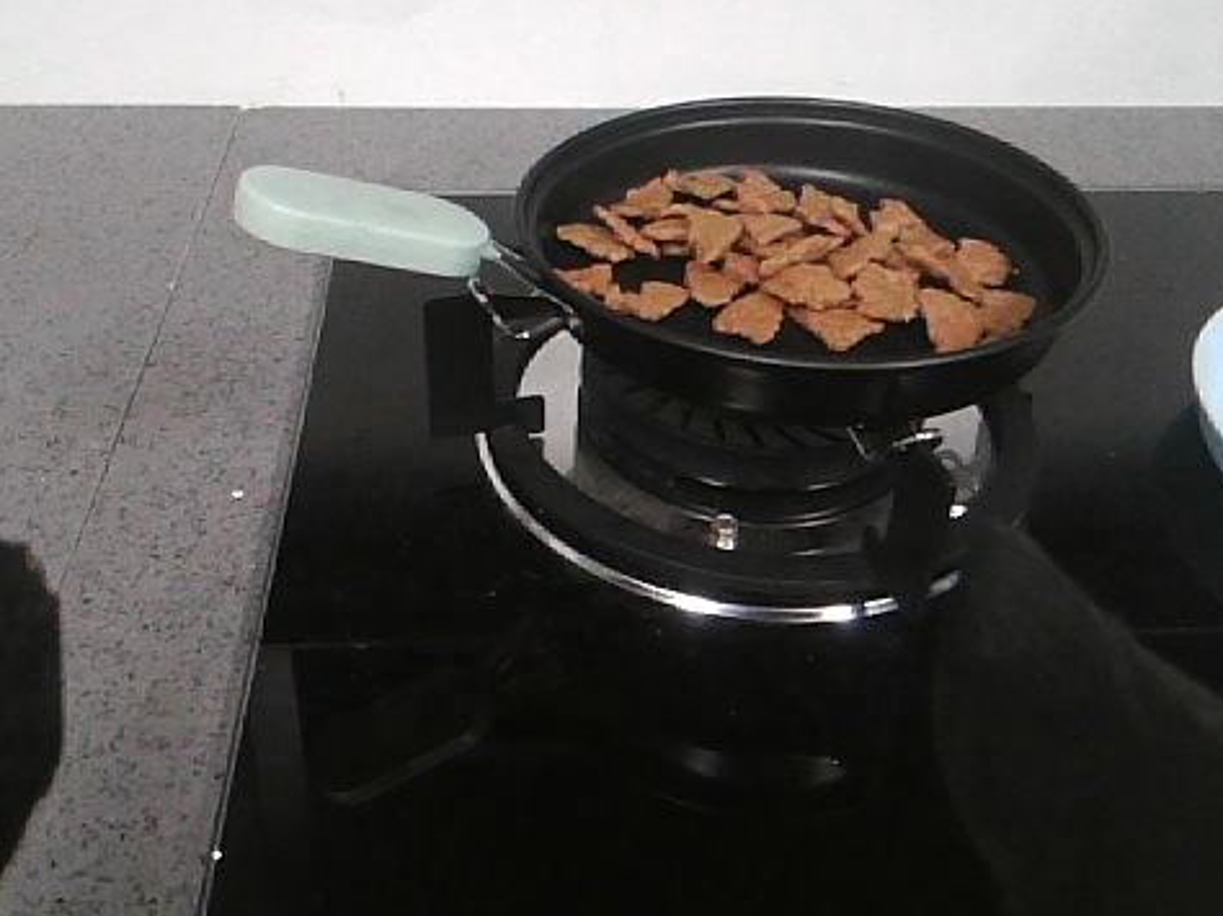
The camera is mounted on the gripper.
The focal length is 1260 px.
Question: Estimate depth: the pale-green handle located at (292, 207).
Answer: Depth: 30.2 cm.

